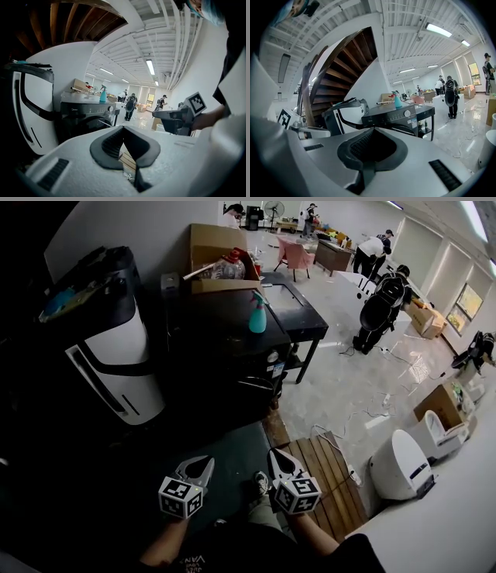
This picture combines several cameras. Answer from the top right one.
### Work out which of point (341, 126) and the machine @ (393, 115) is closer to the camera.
the machine @ (393, 115)

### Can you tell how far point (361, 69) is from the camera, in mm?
approximately 1903 millimeters

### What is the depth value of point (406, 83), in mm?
approximately 5063 millimeters

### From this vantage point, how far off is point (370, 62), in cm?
approximately 191.3 centimeters

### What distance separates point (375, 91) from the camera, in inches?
approximately 79.5 inches

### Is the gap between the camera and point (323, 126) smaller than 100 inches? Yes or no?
yes

